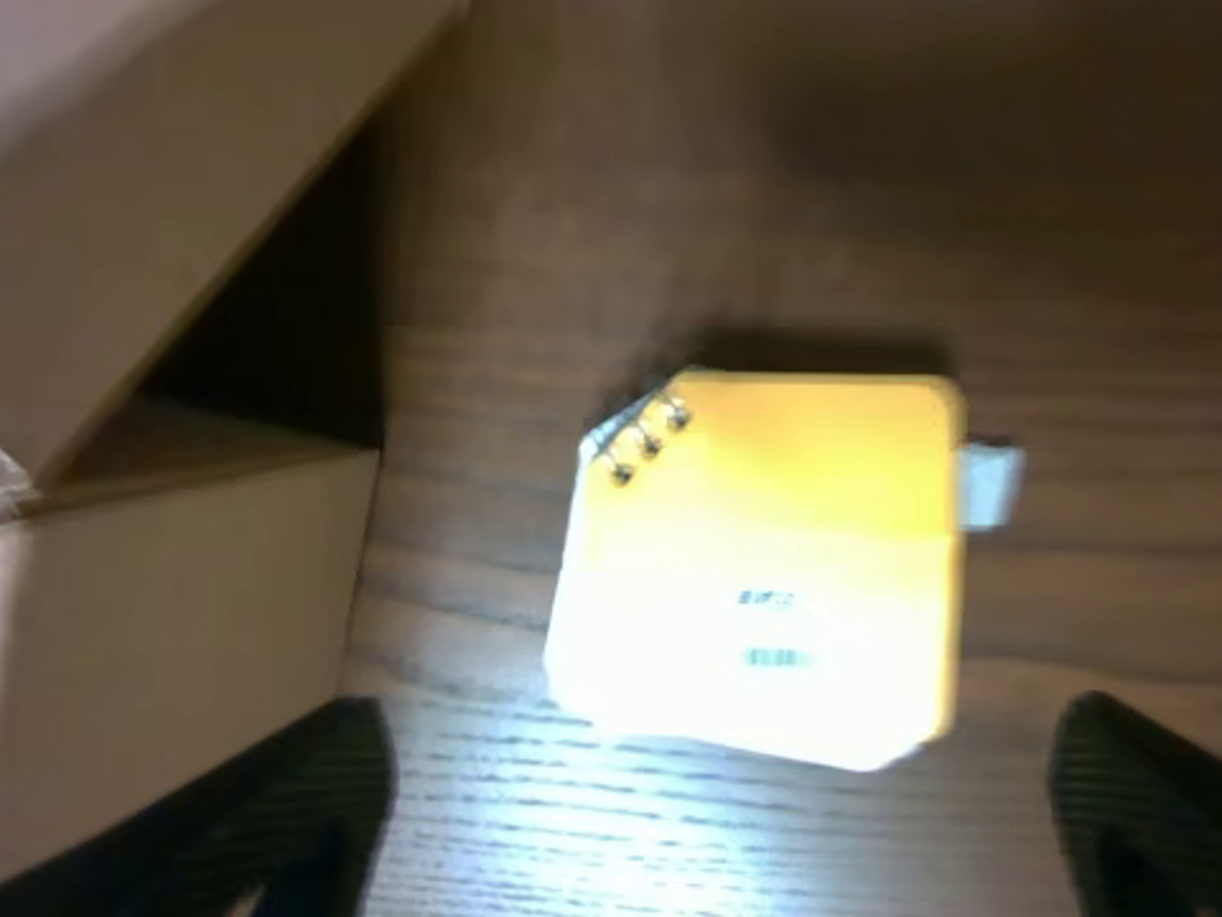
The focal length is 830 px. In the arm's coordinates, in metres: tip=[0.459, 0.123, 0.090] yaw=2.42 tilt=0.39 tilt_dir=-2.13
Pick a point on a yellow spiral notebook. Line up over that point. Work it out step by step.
Yellow spiral notebook: pixel (757, 610)
Going straight down, the gripper lands at: (743, 602)
Gap right in the image ≈ 0.003 m
Gap up in the image ≈ -0.002 m
Image right, in the arm's axes = (cos(yaw), sin(yaw)) = (cos(2.42), sin(2.42)) = (-0.751, 0.661)
Image up, in the arm's axes = (-sin(yaw), cos(yaw)) = (-0.661, -0.751)
Move = gap right · image right + gap up · image up = 0.003 · (-0.751, 0.661) + (-0.002) · (-0.661, -0.751) = (-0.001, 0.003) m
Target = tip + move = (0.459, 0.123) + (-0.001, 0.003) = (0.458, 0.126) m
Distance to move = √((-0.001)² + 0.003²) = 0.003 m
Lined up to begin with (within 0.02 m)? 0.003 < 0.02, so yes
